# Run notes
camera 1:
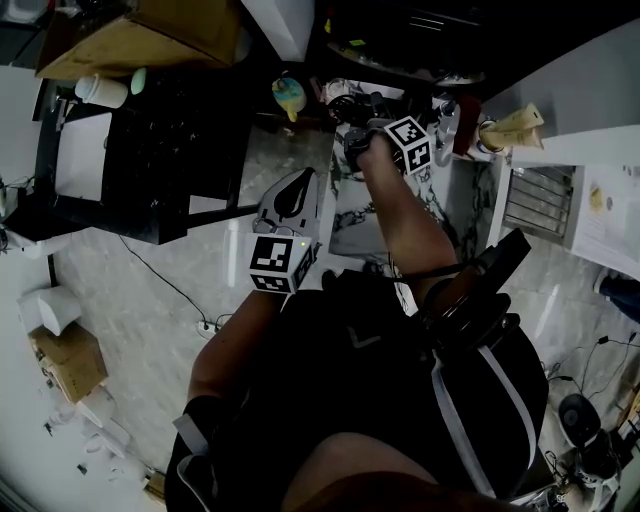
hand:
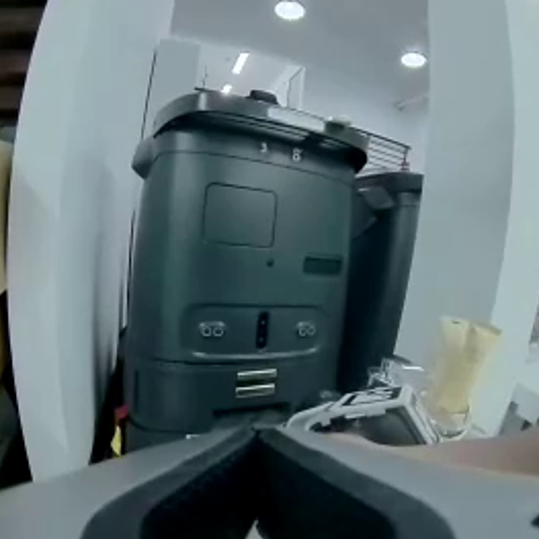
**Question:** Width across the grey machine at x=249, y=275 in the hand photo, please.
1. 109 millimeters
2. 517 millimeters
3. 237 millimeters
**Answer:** 2

